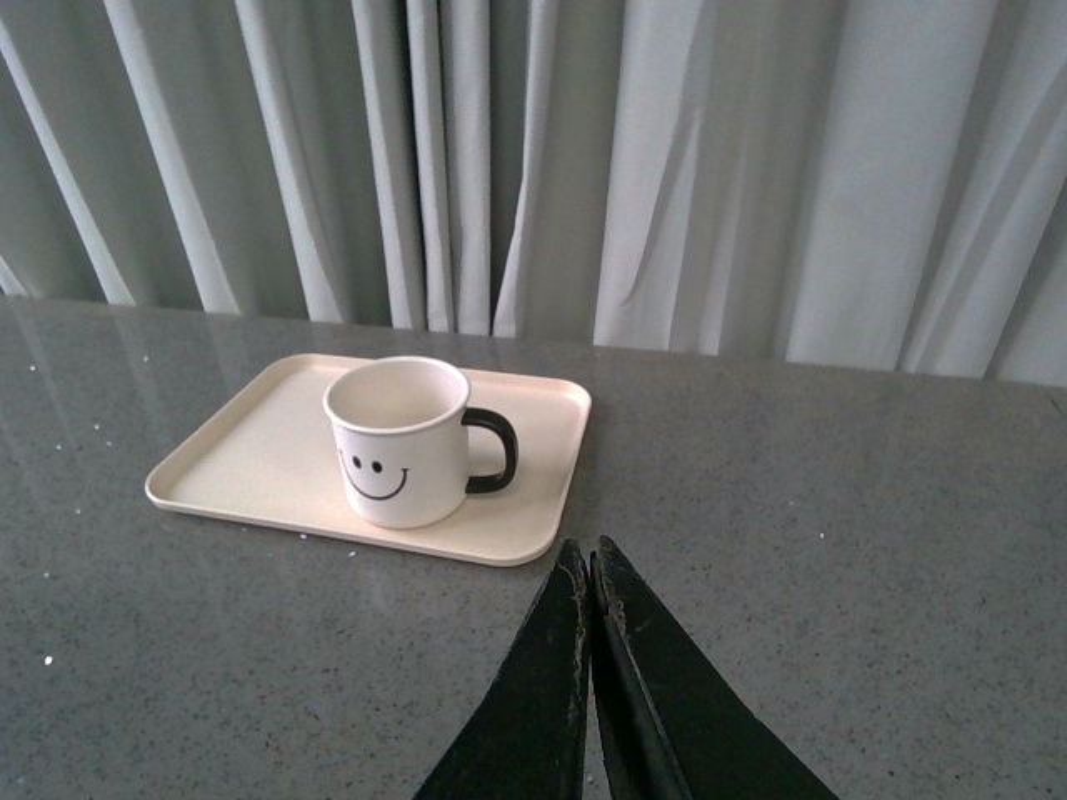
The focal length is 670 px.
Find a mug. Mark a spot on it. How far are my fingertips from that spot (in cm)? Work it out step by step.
Where the fingertips would meet: at (586, 557), depth ≈ 10.0 cm
Mug: at (397, 412), depth ≈ 49.0 cm
Ahead = object depth - fingertip depth = 49.0 - 10.0 = 39.0 cm
Right of the fingertips ≈ -10.8 cm
Down from the fingertips ≈ -1.9 cm
Distance = √(ahead² + right² + down²) = √(39.0² + (-10.8)² + (-1.9)²) = 40.5 cm
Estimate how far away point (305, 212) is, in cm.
66.2
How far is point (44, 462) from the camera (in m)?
0.519
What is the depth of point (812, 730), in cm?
33.0
